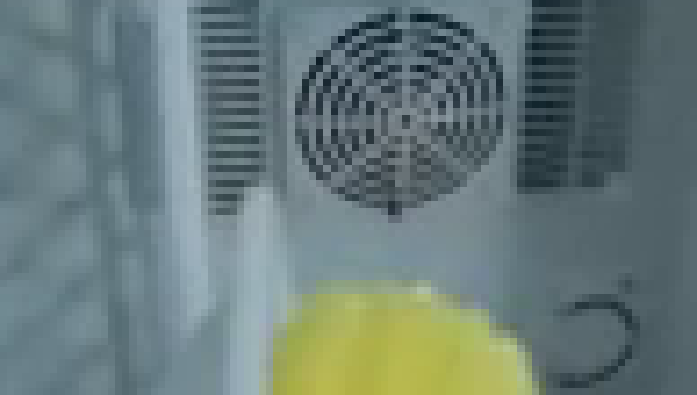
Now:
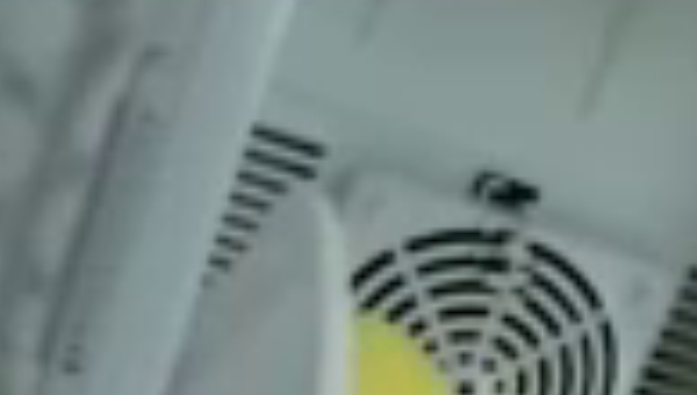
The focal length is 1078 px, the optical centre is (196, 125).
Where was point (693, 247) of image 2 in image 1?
out of view
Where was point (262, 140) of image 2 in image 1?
[217, 14]
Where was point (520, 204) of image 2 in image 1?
out of view
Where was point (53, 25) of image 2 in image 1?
out of view
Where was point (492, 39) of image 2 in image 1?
out of view
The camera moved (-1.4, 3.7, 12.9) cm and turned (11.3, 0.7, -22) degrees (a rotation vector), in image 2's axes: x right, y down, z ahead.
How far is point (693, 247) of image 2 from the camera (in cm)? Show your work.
Match in image 1: out of view, so can't triangulate
Estimated depth ≈ 26.8 cm
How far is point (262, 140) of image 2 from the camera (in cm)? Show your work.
Match in image 1: (217, 14)
Lens distortion: small
Corrected for the turn = (217, 14) rotated by (-11.3, -0.7, 22) degrees = (204, 236)
Parallax in y = 236 − 140 = 96 px
Pixels from centre = 236 − 125 = 111 px
Depth = (focal length × move down − pixels from centre × move ahead) ÷ parallax = (1078 × 3.7 − 111 × 12.9) ÷ 96 = (3988.6 − 1431.9) ÷ 96 = 2556.7 ÷ 96 = 26.6 cm
